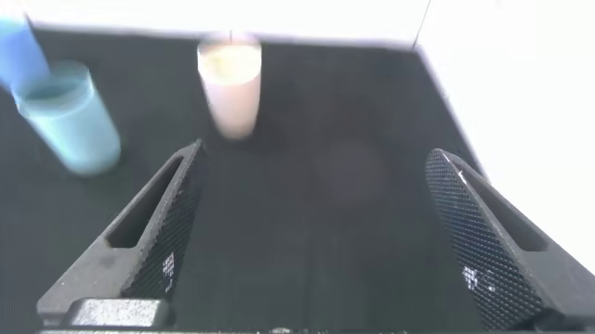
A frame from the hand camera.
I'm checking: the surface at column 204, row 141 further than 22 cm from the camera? yes
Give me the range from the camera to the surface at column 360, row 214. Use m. It's 0.360 m away.
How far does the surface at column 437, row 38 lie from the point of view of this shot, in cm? I'd estimate 59.5 cm.
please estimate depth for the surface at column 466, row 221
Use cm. Close to 10.0 cm.
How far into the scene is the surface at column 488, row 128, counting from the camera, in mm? Roughly 457 mm.
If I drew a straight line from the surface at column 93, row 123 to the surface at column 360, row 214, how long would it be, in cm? I'd say 32.4 cm.
